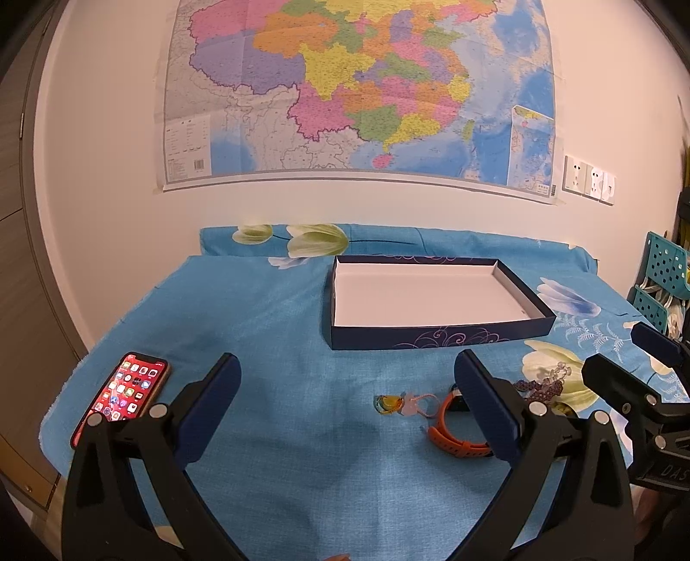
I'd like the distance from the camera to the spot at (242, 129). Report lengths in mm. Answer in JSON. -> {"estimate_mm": 441}
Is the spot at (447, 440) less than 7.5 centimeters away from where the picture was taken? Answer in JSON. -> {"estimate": false}
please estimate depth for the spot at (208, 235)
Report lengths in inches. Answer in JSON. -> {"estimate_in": 20.6}
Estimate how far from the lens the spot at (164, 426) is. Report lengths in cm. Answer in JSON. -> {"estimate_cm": 5.5}
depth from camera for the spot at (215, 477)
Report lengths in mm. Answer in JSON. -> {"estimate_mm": 137}
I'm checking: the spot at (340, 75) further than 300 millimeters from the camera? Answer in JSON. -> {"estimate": true}
